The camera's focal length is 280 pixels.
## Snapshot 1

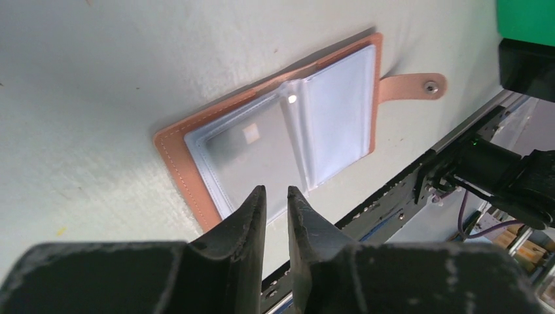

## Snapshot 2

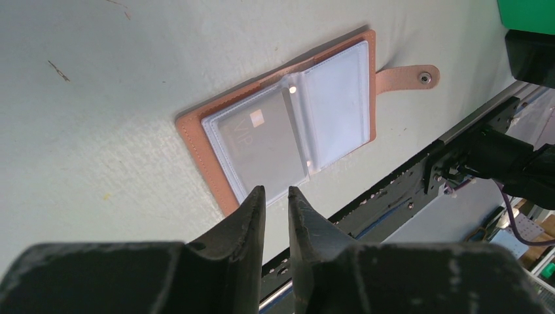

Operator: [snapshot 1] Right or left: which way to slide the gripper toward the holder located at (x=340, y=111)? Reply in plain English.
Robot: To bring the tool in line with the holder located at (x=340, y=111), nudge it right.
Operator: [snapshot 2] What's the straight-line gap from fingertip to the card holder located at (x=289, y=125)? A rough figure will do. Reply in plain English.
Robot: Measured from the fingertips, the card holder located at (x=289, y=125) is 3 inches away.
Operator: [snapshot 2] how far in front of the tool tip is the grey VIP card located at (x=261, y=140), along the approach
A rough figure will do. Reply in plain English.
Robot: The gripper's remaining advance to be level with the grey VIP card located at (x=261, y=140) is 2 inches.
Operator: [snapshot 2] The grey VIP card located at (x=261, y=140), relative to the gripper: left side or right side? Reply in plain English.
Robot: Horizontally, the grey VIP card located at (x=261, y=140) is offset from the gripper to the left.
